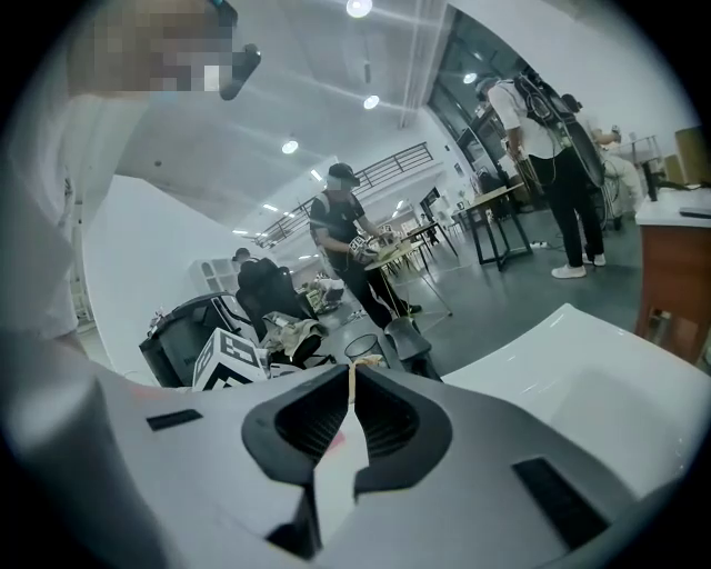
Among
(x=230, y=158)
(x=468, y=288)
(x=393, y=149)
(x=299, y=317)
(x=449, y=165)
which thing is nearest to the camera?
(x=299, y=317)

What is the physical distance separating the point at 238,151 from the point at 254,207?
240.7 centimetres

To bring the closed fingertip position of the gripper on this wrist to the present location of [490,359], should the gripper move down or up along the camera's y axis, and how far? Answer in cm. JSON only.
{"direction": "down", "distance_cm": 9.6}

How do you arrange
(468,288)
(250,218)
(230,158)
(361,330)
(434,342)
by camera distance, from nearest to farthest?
(434,342)
(468,288)
(361,330)
(230,158)
(250,218)

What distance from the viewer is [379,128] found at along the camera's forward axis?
4.945m

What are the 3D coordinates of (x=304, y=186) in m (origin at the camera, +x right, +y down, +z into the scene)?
(-1.999, -3.928, 6.173)

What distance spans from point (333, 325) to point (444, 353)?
6.585 feet

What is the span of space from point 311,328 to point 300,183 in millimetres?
6768

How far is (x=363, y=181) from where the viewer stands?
5697 millimetres

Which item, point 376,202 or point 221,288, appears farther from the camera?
point 376,202

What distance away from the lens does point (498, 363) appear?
0.775 ft

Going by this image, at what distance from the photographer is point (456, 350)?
929 mm

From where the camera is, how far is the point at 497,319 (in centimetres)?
94.0

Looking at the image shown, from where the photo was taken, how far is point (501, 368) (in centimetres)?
22.4

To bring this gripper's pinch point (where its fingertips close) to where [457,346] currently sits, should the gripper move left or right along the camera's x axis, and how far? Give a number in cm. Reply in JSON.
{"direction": "right", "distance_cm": 67.8}

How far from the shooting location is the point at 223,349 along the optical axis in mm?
152

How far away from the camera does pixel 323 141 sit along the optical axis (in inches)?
189.02

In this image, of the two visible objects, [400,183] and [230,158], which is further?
[400,183]

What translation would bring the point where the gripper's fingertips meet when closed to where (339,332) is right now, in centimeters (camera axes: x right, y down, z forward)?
(-19.7, 65.2, 217.5)

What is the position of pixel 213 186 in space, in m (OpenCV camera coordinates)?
(-4.874, -3.351, 4.355)

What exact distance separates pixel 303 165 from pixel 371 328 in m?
6.332

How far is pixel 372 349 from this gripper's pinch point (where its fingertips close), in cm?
97.4

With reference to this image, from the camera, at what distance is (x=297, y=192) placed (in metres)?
6.306

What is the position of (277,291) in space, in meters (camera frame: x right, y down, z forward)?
(-0.663, 0.081, 1.375)

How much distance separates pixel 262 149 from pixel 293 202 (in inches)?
103.76

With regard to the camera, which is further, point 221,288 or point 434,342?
point 221,288

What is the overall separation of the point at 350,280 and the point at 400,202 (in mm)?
6010
